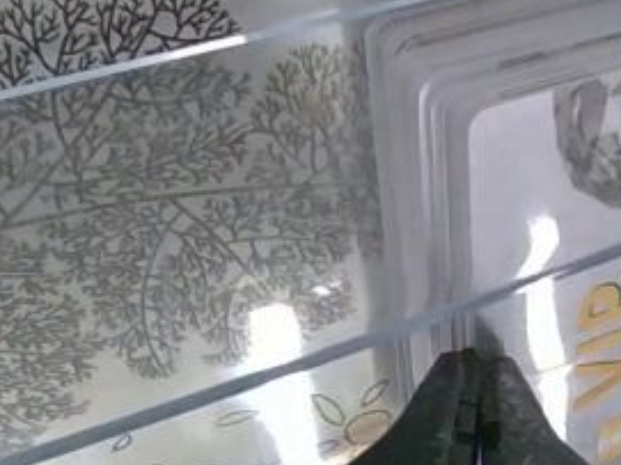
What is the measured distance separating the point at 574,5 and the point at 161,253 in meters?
0.071

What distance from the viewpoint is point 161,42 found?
136mm

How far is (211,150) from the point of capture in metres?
0.146

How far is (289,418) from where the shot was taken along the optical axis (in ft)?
0.603

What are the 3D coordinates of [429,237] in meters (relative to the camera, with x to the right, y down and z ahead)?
(0.017, 0.001, 0.139)

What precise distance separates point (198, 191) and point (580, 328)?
61 mm

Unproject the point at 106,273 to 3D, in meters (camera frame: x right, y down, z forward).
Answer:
(-0.029, 0.006, 0.153)

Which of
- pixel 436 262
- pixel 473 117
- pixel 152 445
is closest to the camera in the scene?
pixel 473 117

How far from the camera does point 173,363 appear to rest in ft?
0.546

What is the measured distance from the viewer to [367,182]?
0.521 ft

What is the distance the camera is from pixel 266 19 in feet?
0.453

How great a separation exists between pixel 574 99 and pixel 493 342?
40mm

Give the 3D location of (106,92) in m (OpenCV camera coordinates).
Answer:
(-0.026, -0.018, 0.136)

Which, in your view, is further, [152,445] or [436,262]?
[152,445]

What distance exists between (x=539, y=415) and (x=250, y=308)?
0.212 feet

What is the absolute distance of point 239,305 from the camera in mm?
164

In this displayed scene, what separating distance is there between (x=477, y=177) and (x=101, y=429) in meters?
0.081

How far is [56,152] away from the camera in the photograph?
139mm

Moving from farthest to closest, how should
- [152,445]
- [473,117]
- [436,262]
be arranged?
[152,445] → [436,262] → [473,117]

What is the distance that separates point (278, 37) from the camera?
13.9 centimetres

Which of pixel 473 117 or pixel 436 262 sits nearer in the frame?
pixel 473 117

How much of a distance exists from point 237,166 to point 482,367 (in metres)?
0.047
